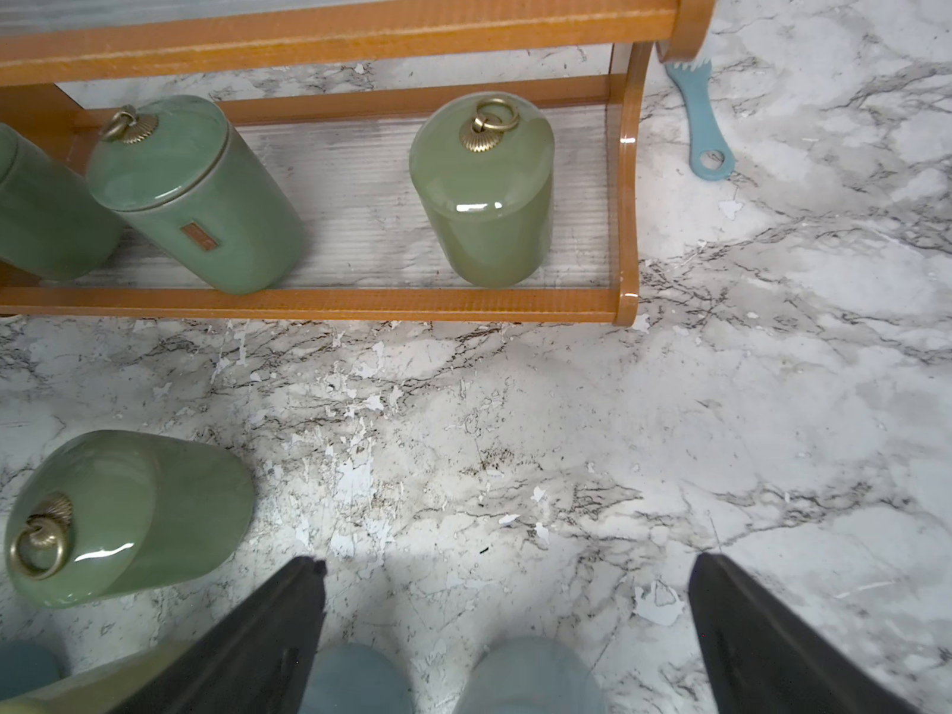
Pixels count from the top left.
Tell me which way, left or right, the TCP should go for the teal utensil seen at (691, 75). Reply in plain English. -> For alignment with the teal utensil seen at (691, 75), the direction of travel is right.
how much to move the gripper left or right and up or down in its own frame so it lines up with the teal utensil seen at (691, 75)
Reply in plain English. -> In gripper coordinates, pointing the fingers straight at the teal utensil seen at (691, 75) calls for a shift of 153 mm to the right and 131 mm up.
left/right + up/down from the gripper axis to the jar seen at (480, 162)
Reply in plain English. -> Aligning the claw with the jar seen at (480, 162) in the tool frame takes 10 mm to the left and 79 mm up.
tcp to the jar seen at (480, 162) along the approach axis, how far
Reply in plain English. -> In the pointing direction, the distance still to close between the jaws and the jar seen at (480, 162) is 150 mm.
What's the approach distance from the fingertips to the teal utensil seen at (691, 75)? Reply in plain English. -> Along the tool axis, the teal utensil seen at (691, 75) sits beyond the tool tip by 320 mm.
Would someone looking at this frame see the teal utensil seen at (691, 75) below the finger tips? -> No.
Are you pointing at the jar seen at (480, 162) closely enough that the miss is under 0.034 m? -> No
